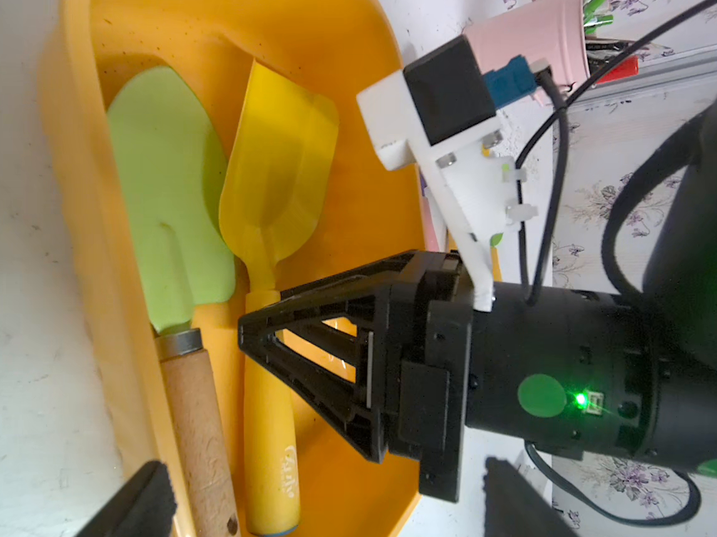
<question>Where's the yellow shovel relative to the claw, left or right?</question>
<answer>Left, I think.</answer>
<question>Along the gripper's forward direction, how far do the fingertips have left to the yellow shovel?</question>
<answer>I'd say 148 mm.</answer>
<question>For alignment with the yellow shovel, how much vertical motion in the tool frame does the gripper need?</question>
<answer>Roughly 23 mm up.</answer>
